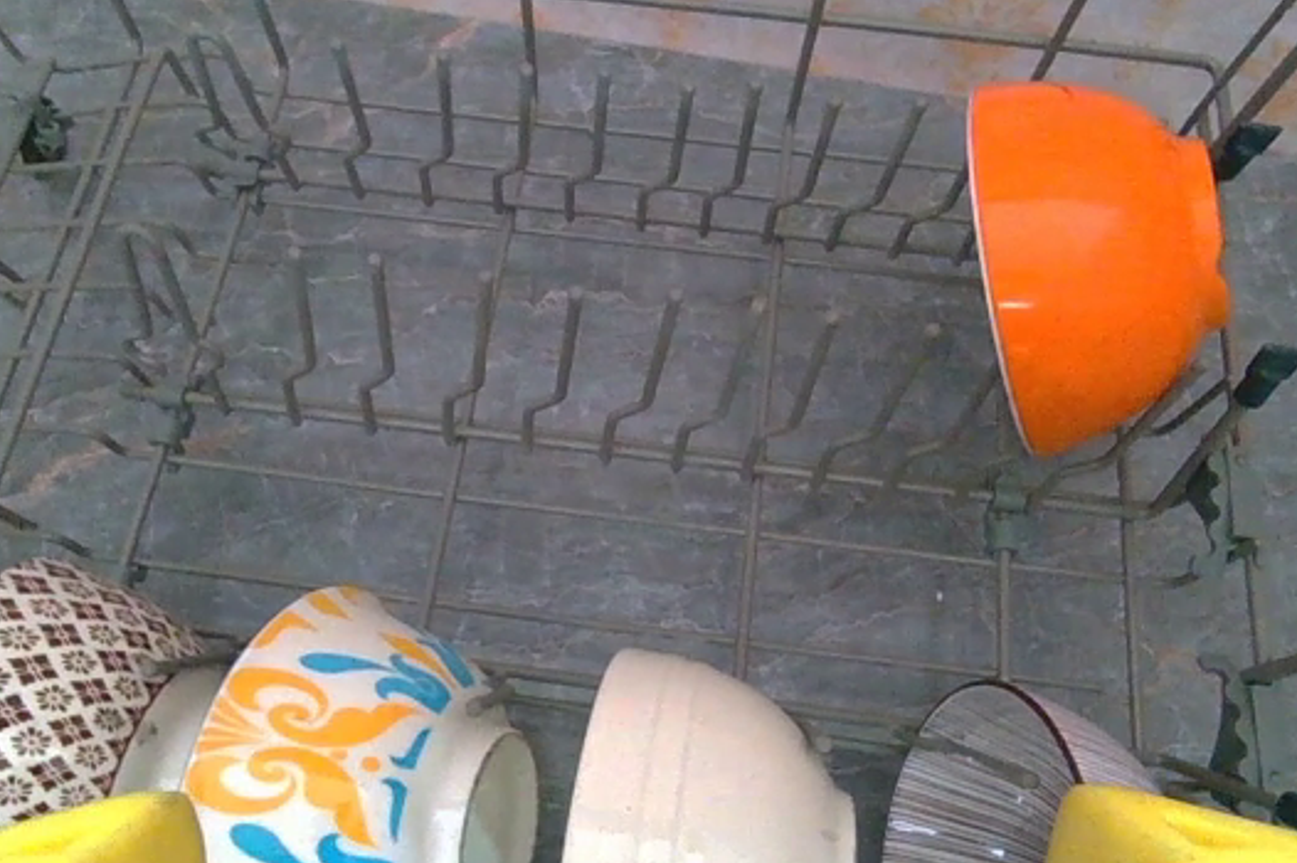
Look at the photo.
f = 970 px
The width across the orange bowl works out to 6.9 cm.
Tip to tip, the orange bowl measures about 9.9 cm.
In camera coordinates, the orange bowl has a depth of 26.1 cm.
